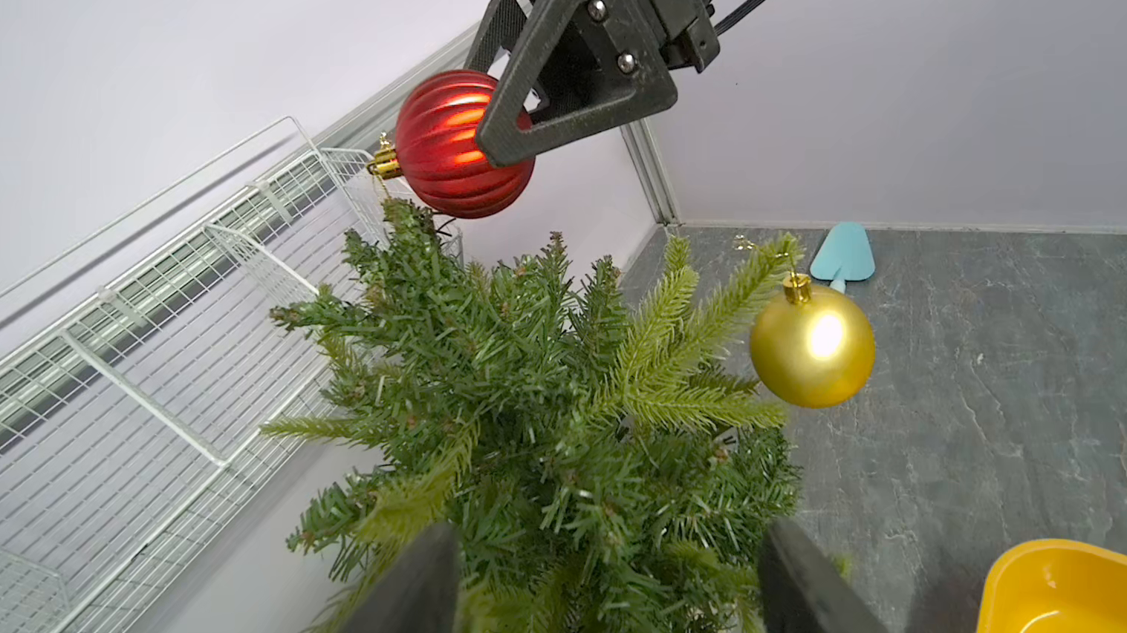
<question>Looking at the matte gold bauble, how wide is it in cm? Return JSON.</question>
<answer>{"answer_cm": 5.6}</answer>
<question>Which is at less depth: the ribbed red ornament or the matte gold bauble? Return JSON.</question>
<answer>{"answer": "ribbed red ornament"}</answer>
